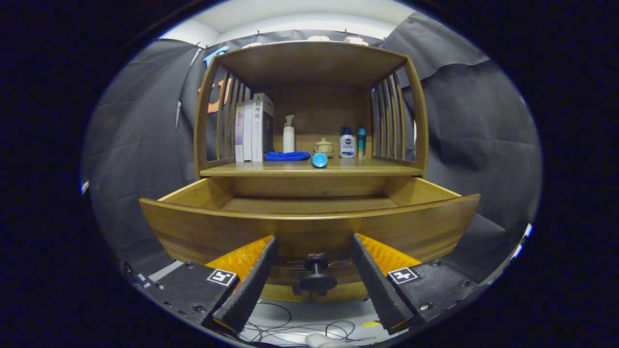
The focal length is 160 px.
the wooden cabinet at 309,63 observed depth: 36.3 centimeters
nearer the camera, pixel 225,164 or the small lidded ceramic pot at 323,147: pixel 225,164
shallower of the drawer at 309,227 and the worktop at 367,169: the drawer
